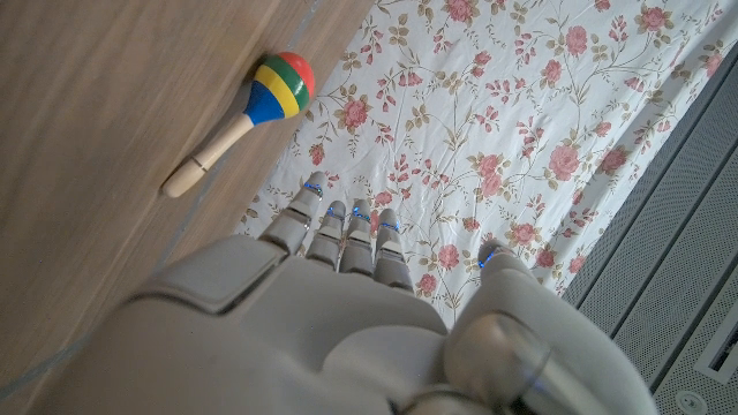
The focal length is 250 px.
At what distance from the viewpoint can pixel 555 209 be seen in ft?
2.181

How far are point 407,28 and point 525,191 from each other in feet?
1.531

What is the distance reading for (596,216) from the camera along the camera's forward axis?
2.236 ft

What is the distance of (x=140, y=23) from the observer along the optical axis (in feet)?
0.434

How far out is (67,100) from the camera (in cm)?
12.3

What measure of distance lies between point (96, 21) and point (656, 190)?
181.7cm

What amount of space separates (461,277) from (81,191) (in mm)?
688

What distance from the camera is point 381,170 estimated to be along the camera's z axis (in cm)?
60.9

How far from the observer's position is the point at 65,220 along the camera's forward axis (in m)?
0.160

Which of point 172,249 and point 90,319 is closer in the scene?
point 90,319

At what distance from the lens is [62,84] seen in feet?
0.384

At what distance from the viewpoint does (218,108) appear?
0.243 m

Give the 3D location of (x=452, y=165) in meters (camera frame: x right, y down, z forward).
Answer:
(0.218, -0.110, 0.629)

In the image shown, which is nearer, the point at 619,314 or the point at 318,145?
the point at 318,145

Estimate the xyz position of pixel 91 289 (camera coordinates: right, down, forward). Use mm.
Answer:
(-241, 62, 226)

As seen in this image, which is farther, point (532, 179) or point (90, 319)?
point (532, 179)

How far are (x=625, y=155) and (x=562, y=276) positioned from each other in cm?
33.8
